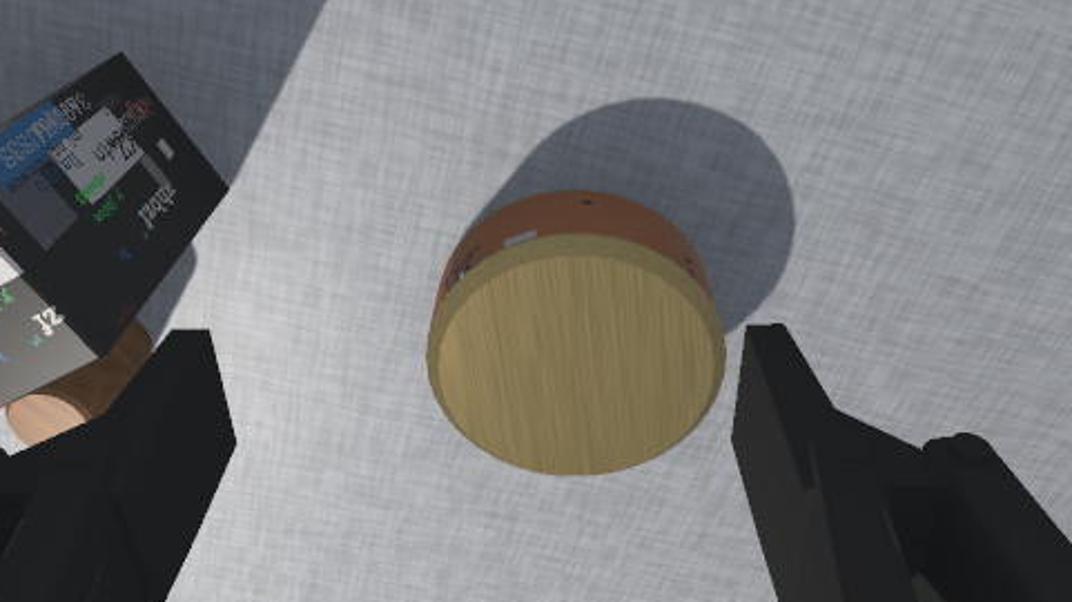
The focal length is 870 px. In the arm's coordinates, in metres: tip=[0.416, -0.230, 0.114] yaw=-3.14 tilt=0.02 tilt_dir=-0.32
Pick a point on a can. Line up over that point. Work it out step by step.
Can: at (576, 335)
Where the gripper would land: (512, 111)
Offset right in the image: about 0.018 m
Offset up in the image: about -0.051 m
Image right, in the arm's axes = (cos(yaw), sin(yaw)) = (cos(-3.14), sin(-3.14)) = (-1.000, -0.002)
Image up, in the arm's axes = (-sin(yaw), cos(yaw)) = (0.002, -1.000)
Move = offset right * image right + offset up * image up = 0.018 * (-1.000, -0.002) + (-0.051) * (0.002, -1.000) = (-0.018, 0.051) m
New position = tip + move = (0.416, -0.230) + (-0.018, 0.051) = (0.398, -0.179) m
Distance to move = sqrt((-0.018)^2 + 0.051^2) = 0.054 m
Lined up to begin with (within 0.02 m)? 0.054 >= 0.02, so no
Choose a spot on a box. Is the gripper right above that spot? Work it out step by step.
Box: at (5, 264)
Where the gripper would land: (512, 111)
Offset right in the image: about -0.097 m
Offset up in the image: about -0.001 m
Image right, in the arm's axes = (cos(yaw), sin(yaw)) = (cos(-3.14), sin(-3.14)) = (-1.000, -0.002)
Image up, in the arm's axes = (-sin(yaw), cos(yaw)) = (0.002, -1.000)
Move = offset right * image right + offset up * image up = -0.097 * (-1.000, -0.002) + (-0.001) * (0.002, -1.000) = (0.097, 0.001) m
New position = tip + move = (0.416, -0.230) + (0.097, 0.001) = (0.513, -0.229) m
Distance to move = sqrt(0.097^2 + 0.001^2) = 0.097 m
Lined up (within 0.02 m)? 0.097 >= 0.02, so no
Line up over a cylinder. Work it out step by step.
Cylinder: at (81, 391)
Where the gripper would land: (512, 111)
Offset right in the image: about -0.121 m
Offset up in the image: about -0.069 m
Image right, in the arm's axes = (cos(yaw), sin(yaw)) = (cos(-3.14), sin(-3.14)) = (-1.000, -0.002)
Image up, in the arm's axes = (-sin(yaw), cos(yaw)) = (0.002, -1.000)
Move = offset right * image right + offset up * image up = -0.121 * (-1.000, -0.002) + (-0.069) * (0.002, -1.000) = (0.121, 0.069) m
New position = tip + move = (0.416, -0.230) + (0.121, 0.069) = (0.537, -0.161) m
Distance to move = sqrt(0.121^2 + 0.069^2) = 0.139 m
Lined up to begin with (within 0.02 m)? 0.139 >= 0.02, so no
